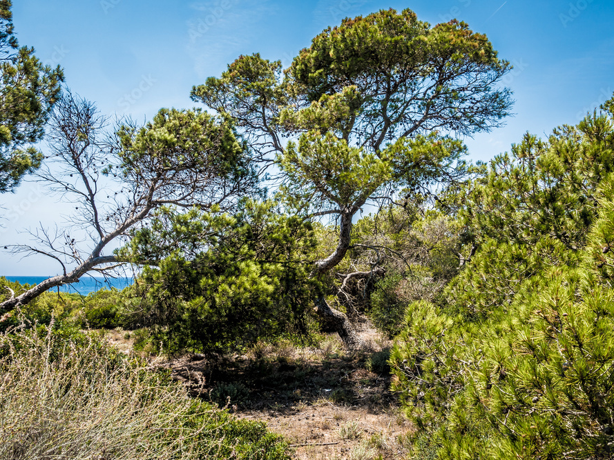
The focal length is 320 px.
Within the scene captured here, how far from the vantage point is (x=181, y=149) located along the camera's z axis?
6.75 meters

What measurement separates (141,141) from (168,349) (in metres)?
4.20

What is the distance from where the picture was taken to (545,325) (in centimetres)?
188

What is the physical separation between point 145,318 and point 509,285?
6.12m

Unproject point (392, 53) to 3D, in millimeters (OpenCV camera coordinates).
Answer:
(2123, -4410, 8010)

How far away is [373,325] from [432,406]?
8.39m

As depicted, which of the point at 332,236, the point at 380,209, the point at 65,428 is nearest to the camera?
the point at 65,428

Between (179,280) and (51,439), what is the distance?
129 inches

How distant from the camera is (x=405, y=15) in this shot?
847cm

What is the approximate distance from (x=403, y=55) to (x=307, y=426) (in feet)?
27.7

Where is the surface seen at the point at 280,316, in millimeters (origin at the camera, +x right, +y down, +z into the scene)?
(-585, 1856, 6775)

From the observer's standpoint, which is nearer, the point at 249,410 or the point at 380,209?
the point at 249,410

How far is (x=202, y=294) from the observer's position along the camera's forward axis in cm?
562

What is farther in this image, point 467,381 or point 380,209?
point 380,209

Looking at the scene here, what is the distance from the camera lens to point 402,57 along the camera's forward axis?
26.5 ft

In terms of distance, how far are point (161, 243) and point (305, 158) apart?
3.16 meters

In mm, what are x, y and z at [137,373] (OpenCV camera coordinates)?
(-1820, 1536, 3353)

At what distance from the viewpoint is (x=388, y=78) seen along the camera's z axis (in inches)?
339

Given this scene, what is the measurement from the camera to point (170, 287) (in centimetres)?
574

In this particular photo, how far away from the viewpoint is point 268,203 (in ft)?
21.5

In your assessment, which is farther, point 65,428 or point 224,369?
point 224,369

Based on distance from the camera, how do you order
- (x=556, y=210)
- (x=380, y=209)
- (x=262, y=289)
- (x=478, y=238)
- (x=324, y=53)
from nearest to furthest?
(x=556, y=210), (x=478, y=238), (x=262, y=289), (x=380, y=209), (x=324, y=53)

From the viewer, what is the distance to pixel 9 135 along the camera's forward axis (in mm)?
5750
